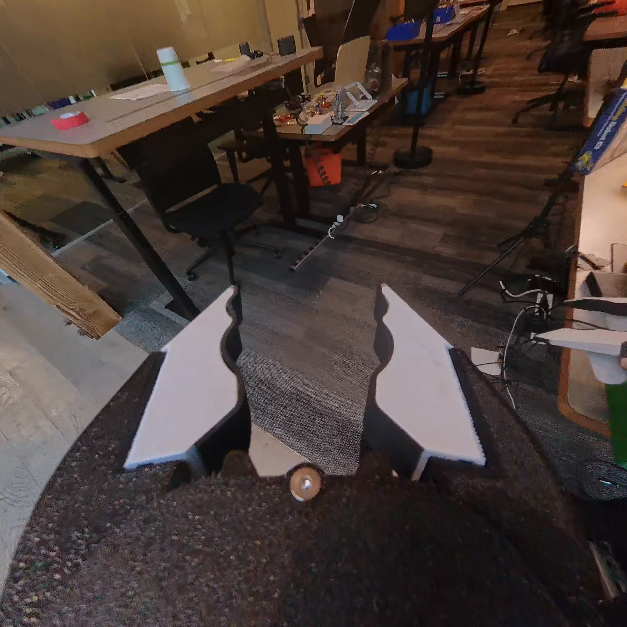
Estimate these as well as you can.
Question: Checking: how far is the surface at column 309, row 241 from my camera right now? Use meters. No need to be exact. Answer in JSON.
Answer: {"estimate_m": 2.0}

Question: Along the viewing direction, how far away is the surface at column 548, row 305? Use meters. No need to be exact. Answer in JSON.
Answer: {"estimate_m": 1.1}

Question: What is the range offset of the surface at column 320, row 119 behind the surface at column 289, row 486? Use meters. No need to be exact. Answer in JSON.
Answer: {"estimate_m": 1.5}

